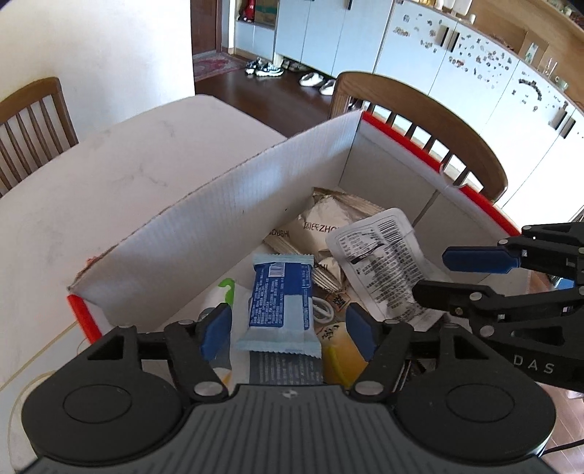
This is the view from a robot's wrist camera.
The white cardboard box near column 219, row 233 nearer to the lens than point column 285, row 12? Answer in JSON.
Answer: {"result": true}
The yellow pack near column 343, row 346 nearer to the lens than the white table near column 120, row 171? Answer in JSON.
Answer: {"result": true}
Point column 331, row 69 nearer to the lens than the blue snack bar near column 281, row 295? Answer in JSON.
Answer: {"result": false}
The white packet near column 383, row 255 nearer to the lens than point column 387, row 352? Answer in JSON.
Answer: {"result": false}
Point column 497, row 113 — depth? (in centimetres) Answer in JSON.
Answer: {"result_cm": 110.2}
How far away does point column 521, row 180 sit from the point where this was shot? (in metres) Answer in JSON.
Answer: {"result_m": 1.198}
